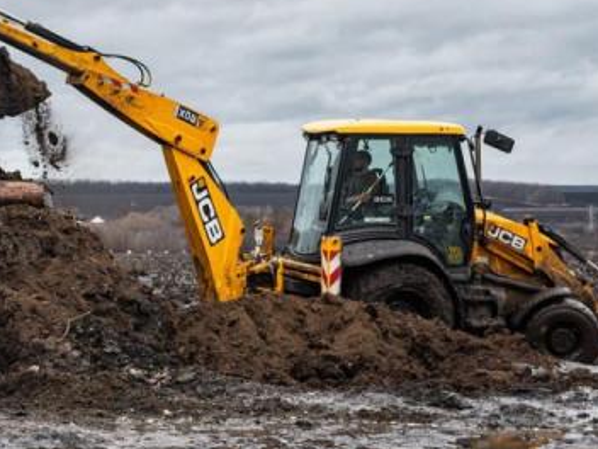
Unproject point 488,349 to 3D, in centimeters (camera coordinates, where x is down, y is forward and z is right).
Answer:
(122, 1594, 185)

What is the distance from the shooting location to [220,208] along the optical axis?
1734 centimetres

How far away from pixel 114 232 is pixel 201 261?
4329 centimetres

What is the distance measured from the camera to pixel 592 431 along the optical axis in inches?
506

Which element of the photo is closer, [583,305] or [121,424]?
[121,424]

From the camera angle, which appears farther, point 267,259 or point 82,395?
point 267,259

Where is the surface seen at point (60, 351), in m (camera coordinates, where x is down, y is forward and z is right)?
(1.12, 14.07, -2.10)

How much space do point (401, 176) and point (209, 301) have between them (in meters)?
2.48

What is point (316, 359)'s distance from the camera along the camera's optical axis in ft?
49.8

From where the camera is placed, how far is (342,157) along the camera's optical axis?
1681cm

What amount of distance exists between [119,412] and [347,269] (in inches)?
161

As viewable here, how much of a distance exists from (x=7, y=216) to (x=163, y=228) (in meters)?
48.2

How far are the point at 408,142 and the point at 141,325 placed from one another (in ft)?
11.8

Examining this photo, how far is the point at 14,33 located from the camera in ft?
53.6

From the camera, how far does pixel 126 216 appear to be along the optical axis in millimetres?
69238

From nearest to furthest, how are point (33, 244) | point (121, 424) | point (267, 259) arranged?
point (121, 424) < point (33, 244) < point (267, 259)

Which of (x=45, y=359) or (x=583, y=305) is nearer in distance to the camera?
(x=45, y=359)

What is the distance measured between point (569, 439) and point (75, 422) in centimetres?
384

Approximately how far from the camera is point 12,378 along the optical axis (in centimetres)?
1363

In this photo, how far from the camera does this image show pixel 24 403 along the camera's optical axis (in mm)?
13236

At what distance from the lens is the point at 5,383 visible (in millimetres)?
13585

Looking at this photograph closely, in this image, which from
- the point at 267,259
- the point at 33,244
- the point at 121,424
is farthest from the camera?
the point at 267,259

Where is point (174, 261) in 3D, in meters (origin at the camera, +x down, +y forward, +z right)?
(1.03, 45.15, -3.51)
